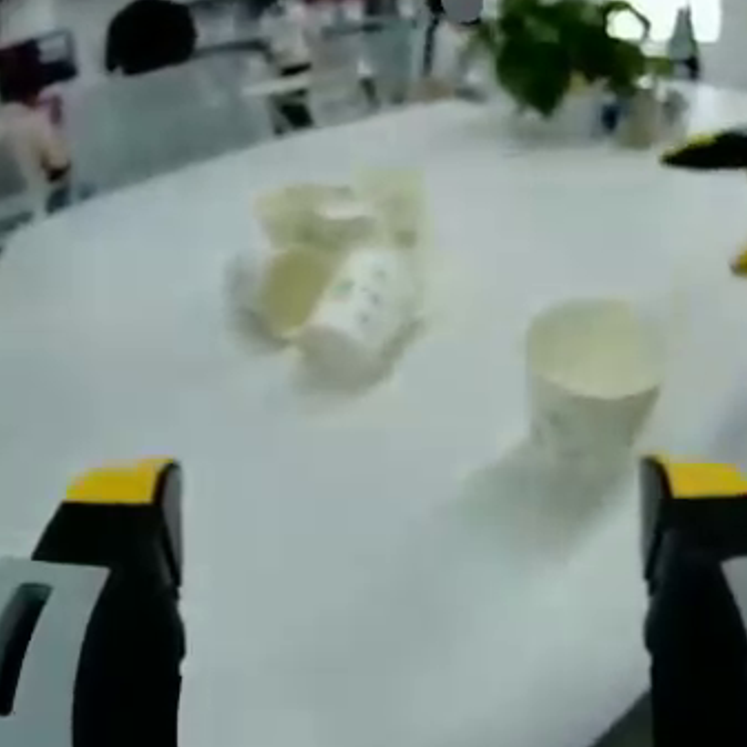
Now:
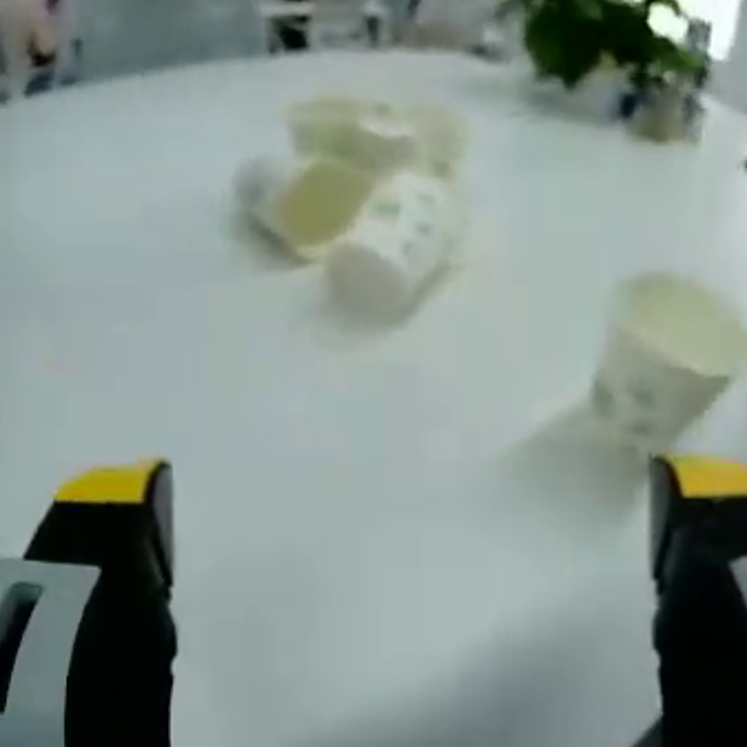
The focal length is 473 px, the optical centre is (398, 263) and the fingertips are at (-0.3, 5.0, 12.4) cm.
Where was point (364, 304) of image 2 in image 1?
[337, 374]
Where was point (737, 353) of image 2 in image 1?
[659, 365]
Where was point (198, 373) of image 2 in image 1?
[200, 450]
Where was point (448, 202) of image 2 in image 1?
[402, 269]
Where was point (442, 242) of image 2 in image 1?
[398, 307]
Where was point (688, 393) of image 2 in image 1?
[602, 418]
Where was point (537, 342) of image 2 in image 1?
[495, 384]
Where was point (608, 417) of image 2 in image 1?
[543, 450]
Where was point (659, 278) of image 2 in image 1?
[570, 307]
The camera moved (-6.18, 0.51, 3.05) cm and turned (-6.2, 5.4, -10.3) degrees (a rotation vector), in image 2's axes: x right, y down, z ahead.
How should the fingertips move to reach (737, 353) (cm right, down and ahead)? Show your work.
In image 1: (659, 365)
Lens distortion: too large to triangulate
Depth ≈ 16.4 cm
Right of the camera ≈ 14.7 cm
Down from the camera ≈ 3.9 cm
Offset = (right, down, depth) − fingertips = (14.7, 3.9, 16.4) − (-0.3, 5.0, 12.4) = (15.0, -1.1, 4.0) cm
If I closed now, would that point be between the fingertips? no
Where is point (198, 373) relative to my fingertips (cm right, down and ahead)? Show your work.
In image 1: (200, 450)
Lens distortion: too large to triangulate
Depth ≈ 23.4 cm
Right of the camera ≈ -10.8 cm
Down from the camera ≈ 6.0 cm
Offset = (right, down, depth) − fingertips = (-10.8, 6.0, 23.4) − (-0.3, 5.0, 12.4) = (-10.5, 1.0, 11.0) cm
If I closed now, would that point be between the fingertips? no
